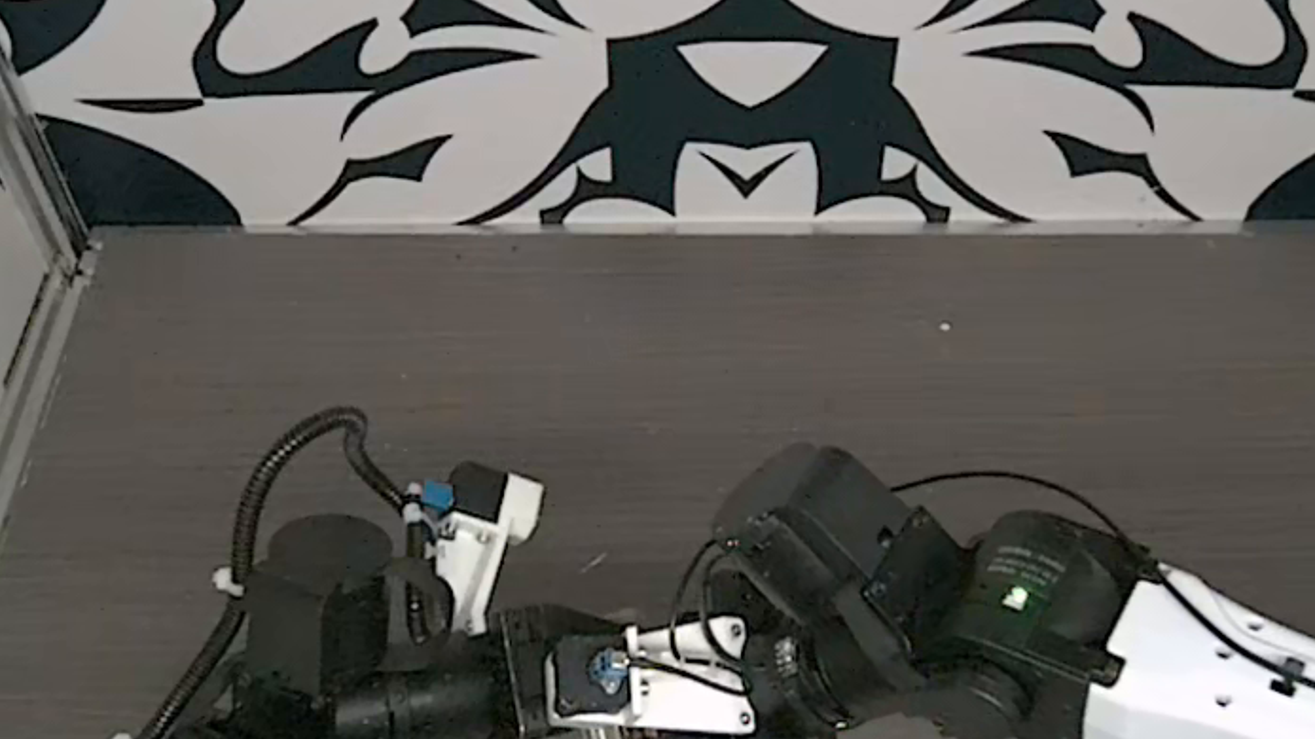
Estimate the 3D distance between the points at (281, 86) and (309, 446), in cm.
59.7
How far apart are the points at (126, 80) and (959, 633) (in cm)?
89.6
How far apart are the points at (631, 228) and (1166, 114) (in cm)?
45.7
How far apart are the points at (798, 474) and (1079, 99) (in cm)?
72.0
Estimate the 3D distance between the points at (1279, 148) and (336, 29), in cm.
78.4
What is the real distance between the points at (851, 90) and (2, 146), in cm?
69.1
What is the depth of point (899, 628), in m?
0.56
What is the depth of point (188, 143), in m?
1.20
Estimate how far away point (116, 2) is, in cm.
109.7
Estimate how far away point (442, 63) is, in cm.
113.3
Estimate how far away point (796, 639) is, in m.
0.62
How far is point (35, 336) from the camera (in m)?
1.23
